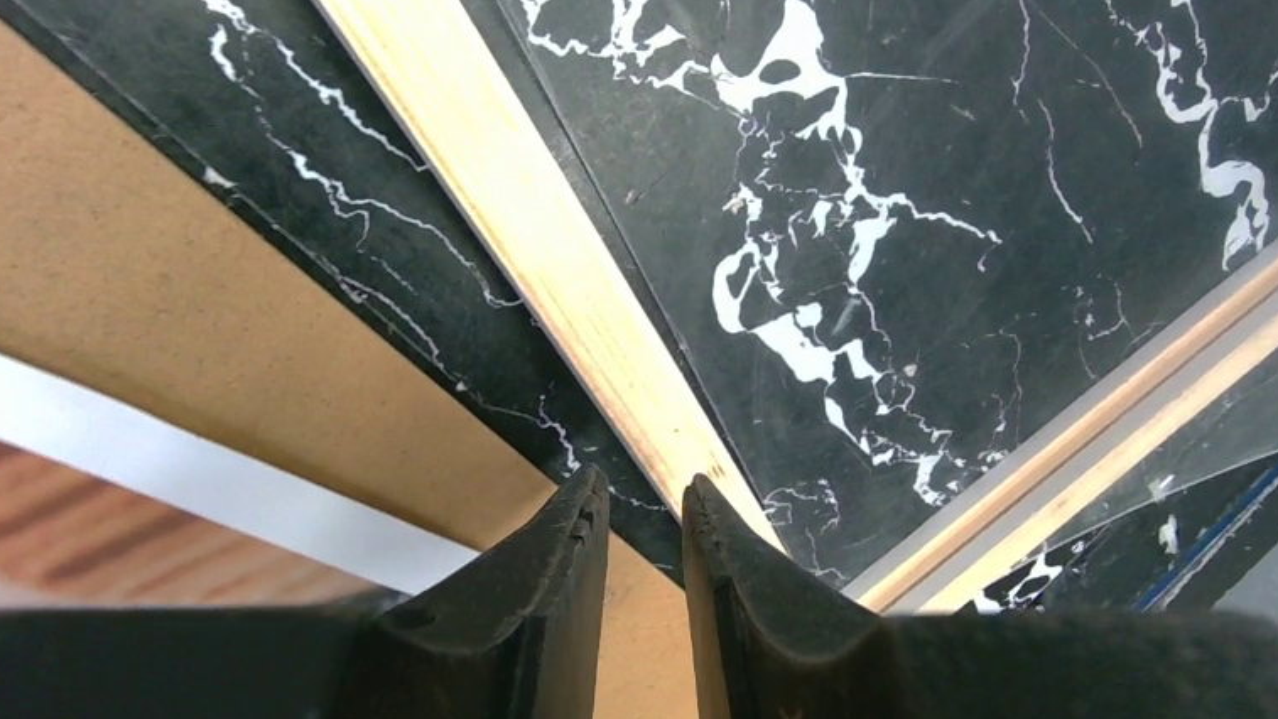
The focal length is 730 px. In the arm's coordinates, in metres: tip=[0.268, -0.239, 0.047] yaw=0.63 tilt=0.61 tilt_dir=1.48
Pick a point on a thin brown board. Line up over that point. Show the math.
Thin brown board: pixel (406, 29)
Going straight down, the gripper lands at: (591, 421)
Error right in the image ≈ -0.032 m
Error up in the image ≈ 0.084 m
Image right, in the arm's axes = (cos(yaw), sin(yaw)) = (cos(0.63), sin(0.63)) = (0.808, 0.589)
Image up, in the arm's axes = (-sin(yaw), cos(yaw)) = (-0.589, 0.808)
Move = error right × image right + error up × image up = -0.032 × (0.808, 0.589) + 0.084 × (-0.589, 0.808) = (-0.075, 0.049) m
New position = tip + move = (0.268, -0.239) + (-0.075, 0.049) = (0.193, -0.190) m
Distance to move = √((-0.075)² + 0.049²) = 0.090 m
Already lined up (within 0.02 m)? 0.090 ≥ 0.02, so no
